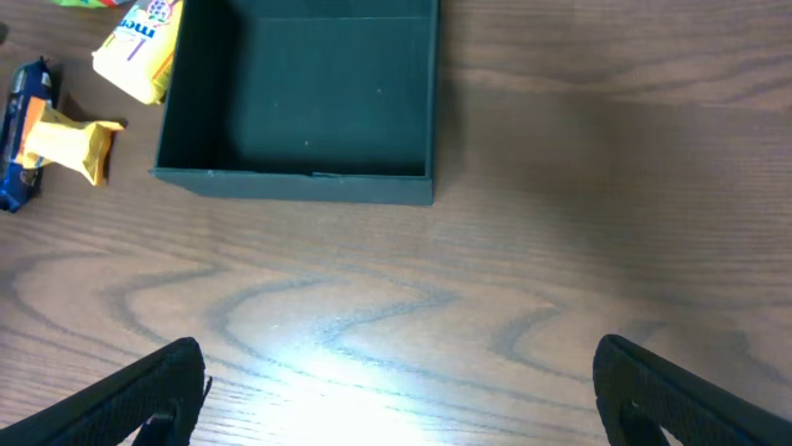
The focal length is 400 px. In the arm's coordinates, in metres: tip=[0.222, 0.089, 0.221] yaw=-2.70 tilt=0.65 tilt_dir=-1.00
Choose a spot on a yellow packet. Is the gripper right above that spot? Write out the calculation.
Yellow packet: at (72, 143)
Going straight down, the gripper lands at: (420, 325)
Error right in the picture ≈ -0.300 m
Error up in the picture ≈ 0.151 m
Picture right, in the arm's axes = (cos(yaw), sin(yaw)) = (cos(-2.70), sin(-2.70)) = (-0.904, -0.427)
Picture up, in the arm's axes = (-sin(yaw), cos(yaw)) = (0.427, -0.904)
Move = error right · picture right + error up · picture up = -0.300 · (-0.904, -0.427) + 0.151 · (0.427, -0.904) = (0.336, -0.008) m
Target = tip + move = (0.222, 0.089) + (0.336, -0.008) = (0.558, 0.081) m
Length of the move = √(0.336² + (-0.008)²) = 0.336 m
Lined up (within 0.02 m)? 0.336 ≥ 0.02, so no
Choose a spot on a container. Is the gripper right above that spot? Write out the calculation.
Container: at (298, 123)
Going straight down, the gripper lands at: (420, 325)
Error right in the picture ≈ -0.108 m
Error up in the picture ≈ 0.176 m
Picture right, in the arm's axes = (cos(yaw), sin(yaw)) = (cos(-2.70), sin(-2.70)) = (-0.904, -0.427)
Picture up, in the arm's axes = (-sin(yaw), cos(yaw)) = (0.427, -0.904)
Move = error right · picture right + error up · picture up = -0.108 · (-0.904, -0.427) + 0.176 · (0.427, -0.904) = (0.173, -0.113) m
Target = tip + move = (0.222, 0.089) + (0.173, -0.113) = (0.395, -0.024) m
Length of the move = √(0.173² + (-0.113)²) = 0.207 m
Lined up (within 0.02 m)? 0.207 ≥ 0.02, so no
